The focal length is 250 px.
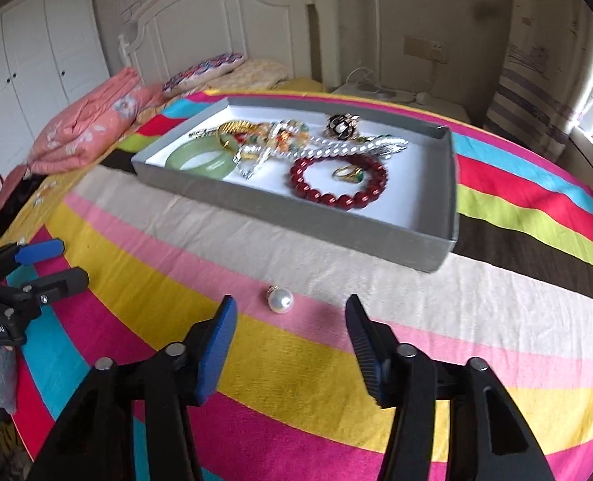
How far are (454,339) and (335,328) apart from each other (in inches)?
2.73

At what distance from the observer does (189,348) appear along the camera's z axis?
0.077m

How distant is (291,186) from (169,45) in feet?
5.036

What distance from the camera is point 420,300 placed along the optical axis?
0.429 ft

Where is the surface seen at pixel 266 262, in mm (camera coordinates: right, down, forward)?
(-19, 14, 158)

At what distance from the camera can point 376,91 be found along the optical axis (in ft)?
2.521

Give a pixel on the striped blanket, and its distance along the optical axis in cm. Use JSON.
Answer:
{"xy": [330, 399], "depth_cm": 10.2}

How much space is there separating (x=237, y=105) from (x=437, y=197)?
0.920ft

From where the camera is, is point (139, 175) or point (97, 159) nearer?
point (139, 175)

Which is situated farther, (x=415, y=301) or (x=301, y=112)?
(x=301, y=112)

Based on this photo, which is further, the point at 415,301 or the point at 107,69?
the point at 107,69

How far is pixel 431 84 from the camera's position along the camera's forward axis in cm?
74.8

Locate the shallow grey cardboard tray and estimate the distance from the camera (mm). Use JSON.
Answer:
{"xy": [432, 252], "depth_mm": 126}

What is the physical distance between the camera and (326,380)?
0.109 meters

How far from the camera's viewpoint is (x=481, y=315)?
0.118 m

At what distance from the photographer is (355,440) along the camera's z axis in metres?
0.087

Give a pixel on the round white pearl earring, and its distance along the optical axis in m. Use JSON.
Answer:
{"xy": [280, 300], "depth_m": 0.129}

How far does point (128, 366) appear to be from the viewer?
0.069 metres

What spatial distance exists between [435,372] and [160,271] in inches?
6.70

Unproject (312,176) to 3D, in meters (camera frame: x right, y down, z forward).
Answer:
(0.014, -0.054, 0.207)
